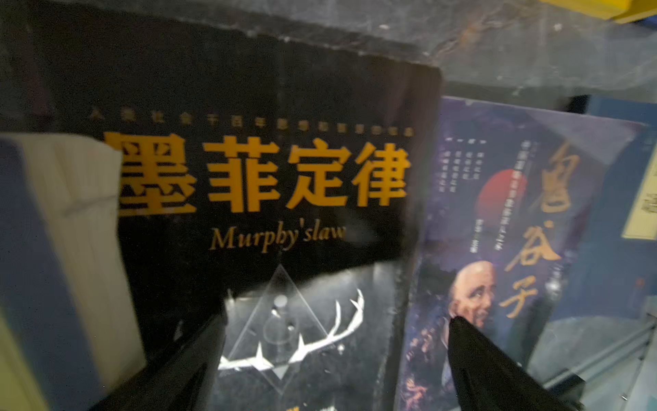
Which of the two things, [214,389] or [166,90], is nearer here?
[166,90]

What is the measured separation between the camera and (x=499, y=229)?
14.5cm

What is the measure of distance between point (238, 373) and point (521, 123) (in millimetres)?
195

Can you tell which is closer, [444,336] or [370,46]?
[370,46]

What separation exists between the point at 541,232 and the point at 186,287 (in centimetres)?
21.7

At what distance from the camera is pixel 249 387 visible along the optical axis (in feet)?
0.363

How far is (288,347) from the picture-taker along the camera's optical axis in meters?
0.113

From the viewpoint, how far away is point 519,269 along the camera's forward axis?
6.48 inches

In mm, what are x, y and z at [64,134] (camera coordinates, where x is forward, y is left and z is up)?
(68, 80, 18)

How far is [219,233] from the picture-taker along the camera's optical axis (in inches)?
3.53

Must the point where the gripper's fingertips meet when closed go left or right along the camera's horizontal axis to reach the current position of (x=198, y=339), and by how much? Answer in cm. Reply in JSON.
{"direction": "left", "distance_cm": 4.7}

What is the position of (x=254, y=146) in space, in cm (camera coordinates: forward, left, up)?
(8.7, 2.9, 1.9)

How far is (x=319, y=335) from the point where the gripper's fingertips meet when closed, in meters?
0.028

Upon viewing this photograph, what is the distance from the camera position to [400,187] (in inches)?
4.48

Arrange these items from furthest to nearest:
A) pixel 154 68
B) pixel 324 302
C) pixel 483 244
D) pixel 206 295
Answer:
pixel 483 244, pixel 324 302, pixel 206 295, pixel 154 68

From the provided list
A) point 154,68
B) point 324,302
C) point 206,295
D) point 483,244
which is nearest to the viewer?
point 154,68

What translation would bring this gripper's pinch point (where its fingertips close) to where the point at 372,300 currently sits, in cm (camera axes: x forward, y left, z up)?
(3.0, -2.3, -0.1)

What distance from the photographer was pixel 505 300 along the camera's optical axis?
0.556 feet

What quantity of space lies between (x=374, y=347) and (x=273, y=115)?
130 millimetres

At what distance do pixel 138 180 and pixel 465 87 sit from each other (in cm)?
16.5

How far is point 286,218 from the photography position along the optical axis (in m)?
0.098

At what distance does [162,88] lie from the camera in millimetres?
74

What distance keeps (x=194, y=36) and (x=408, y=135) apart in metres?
0.091

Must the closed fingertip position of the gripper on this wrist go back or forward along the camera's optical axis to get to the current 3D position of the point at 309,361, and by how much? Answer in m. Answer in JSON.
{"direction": "forward", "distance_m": 0.024}

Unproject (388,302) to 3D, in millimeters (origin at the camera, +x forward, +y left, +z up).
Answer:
(130, -32, -55)

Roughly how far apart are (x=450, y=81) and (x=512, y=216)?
8.9 cm

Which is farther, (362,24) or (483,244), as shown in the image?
(483,244)
